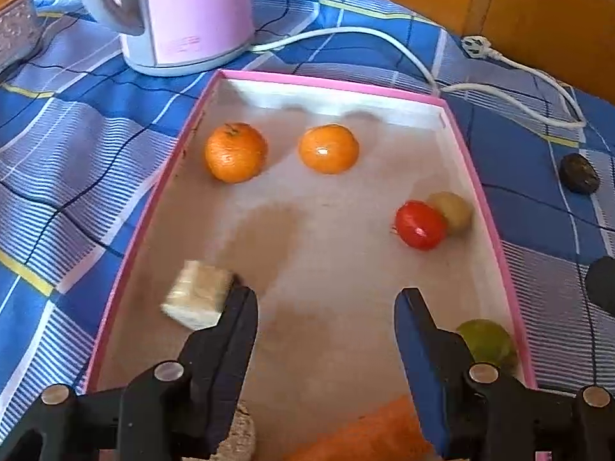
- Would the red tomato at [421, 226] lead if the carrot at [382, 441] and the red tomato at [421, 226] got reeled in toward the camera together?
Options: yes | no
- no
- Is the green fruit at [488, 340]'s center x pixel coordinate greater than the carrot at [382, 441]'s?
Options: yes | no
- yes
- Suppose the camera faces due south. Is the green fruit at [488, 340] on the west or east side of the carrot at [382, 441]?
Options: east | west
- west
